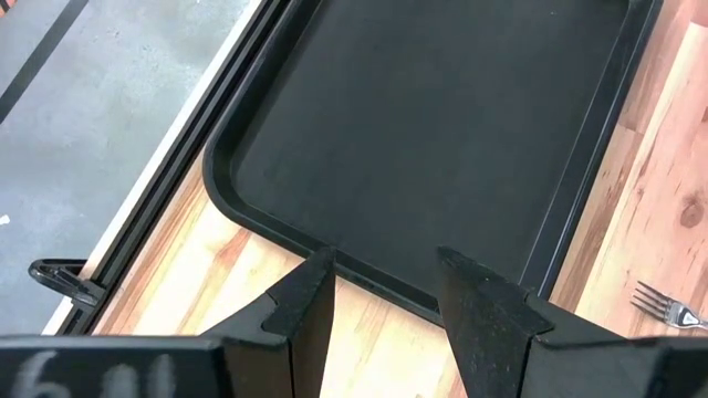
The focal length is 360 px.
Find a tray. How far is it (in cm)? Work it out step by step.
Pixel: (412, 132)
Edges: (260, 52), (592, 179)
Size in pixels = √((592 − 260)² + (179 − 52)²) = 355 px
Real size ≈ 36.0 cm
Depth = focal length × real size / size in pixels = 360 × 36.0 / 355 = 36.5 cm
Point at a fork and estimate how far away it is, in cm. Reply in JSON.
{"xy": [667, 310], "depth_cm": 33.0}
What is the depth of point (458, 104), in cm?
37.8
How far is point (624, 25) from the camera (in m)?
0.385
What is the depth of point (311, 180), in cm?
37.0
